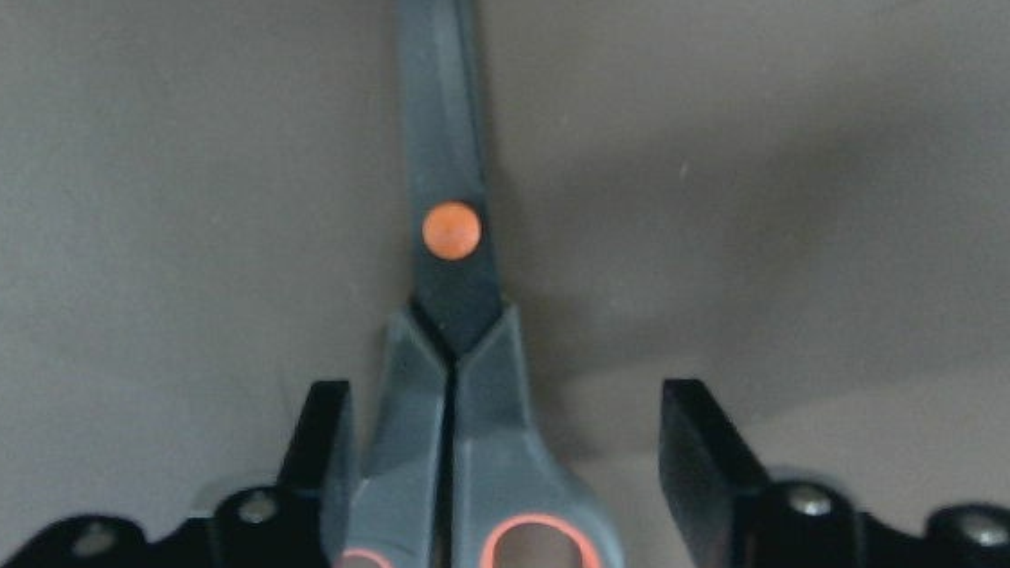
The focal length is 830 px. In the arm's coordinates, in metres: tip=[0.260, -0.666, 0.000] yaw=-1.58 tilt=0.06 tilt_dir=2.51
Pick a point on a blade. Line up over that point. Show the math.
Blade: at (457, 292)
Going straight down, the gripper lands at: (504, 485)
Gap right in the picture ~ -0.008 m
Gap up in the picture ~ 0.039 m
Picture right, in the arm's axes = (cos(yaw), sin(yaw)) = (cos(-1.58), sin(-1.58)) = (-0.009, -1.000)
Picture up, in the arm's axes = (-sin(yaw), cos(yaw)) = (1.000, -0.009)
Move = gap right * picture right + gap up * picture up = -0.008 * (-0.009, -1.000) + 0.039 * (1.000, -0.009) = (0.039, 0.008) m
Goal = tip + move = (0.260, -0.666) + (0.039, 0.008) = (0.299, -0.658) m
Distance to move = sqrt(0.039**2 + 0.008**2) = 0.040 m
Lined up before moving (within 0.02 m)? 0.040 >= 0.02, so no
